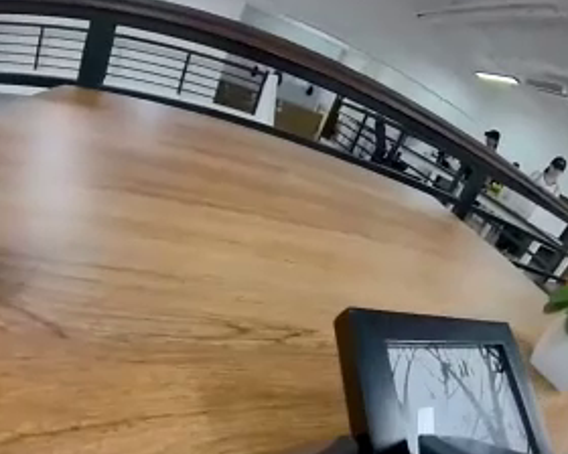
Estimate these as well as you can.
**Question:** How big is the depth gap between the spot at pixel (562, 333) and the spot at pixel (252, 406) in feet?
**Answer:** 0.2 ft.

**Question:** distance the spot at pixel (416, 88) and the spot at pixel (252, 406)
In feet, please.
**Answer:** 20.9 ft.

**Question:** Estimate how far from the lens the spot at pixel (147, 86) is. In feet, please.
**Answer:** 16.3 ft.

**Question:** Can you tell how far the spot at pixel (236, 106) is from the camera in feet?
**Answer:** 17.8 ft.

